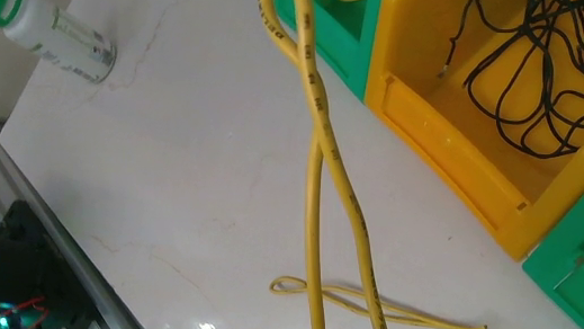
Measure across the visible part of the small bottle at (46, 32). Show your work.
True size ≈ 4.6 cm
Edge pixels: (35, 52), (60, 9)
Apparent size = √((60 - 35)² + (52 - 9)²) = 50 px
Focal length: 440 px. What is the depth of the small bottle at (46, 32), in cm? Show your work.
Depth = focal length × true size / apparent size = 440 × 4.6 / 50 = 40.5 cm
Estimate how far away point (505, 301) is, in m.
0.220
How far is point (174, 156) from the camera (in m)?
0.372
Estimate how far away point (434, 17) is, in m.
0.215
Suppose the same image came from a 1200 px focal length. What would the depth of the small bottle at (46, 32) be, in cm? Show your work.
Depth = focal length × true size / apparent size = 1200 × 4.6 / 50 = 110.4 cm
